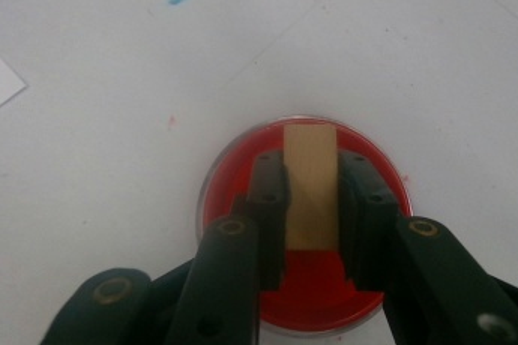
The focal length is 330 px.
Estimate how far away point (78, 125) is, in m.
0.129
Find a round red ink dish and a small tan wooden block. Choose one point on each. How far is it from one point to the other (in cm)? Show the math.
Round red ink dish: pixel (316, 306), depth ≈ 10.9 cm
Small tan wooden block: pixel (310, 138), depth ≈ 9.4 cm
Gap in the image plane ≈ 5.5 cm
Depth gap = 10.9 − 9.4 = 1.5 cm
Straight-line distance = √(gap in the image plane² + depth gap²) = √(5.5² + 1.5²) = 5.7 cm
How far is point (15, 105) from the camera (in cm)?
12.7
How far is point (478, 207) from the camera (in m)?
0.141
